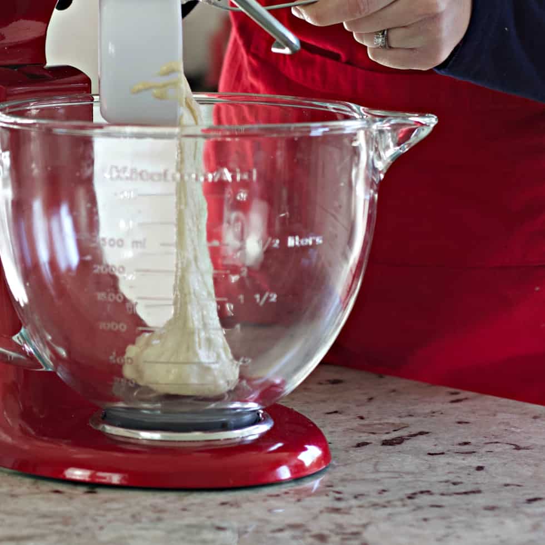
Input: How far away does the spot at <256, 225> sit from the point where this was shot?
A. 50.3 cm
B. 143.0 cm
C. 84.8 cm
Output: C.
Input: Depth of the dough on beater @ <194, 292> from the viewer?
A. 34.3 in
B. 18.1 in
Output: A.
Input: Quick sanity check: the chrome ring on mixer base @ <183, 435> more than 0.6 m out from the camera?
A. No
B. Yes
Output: B.
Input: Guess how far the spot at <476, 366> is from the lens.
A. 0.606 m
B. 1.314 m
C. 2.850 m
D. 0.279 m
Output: B.
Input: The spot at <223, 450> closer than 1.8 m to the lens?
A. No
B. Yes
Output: B.
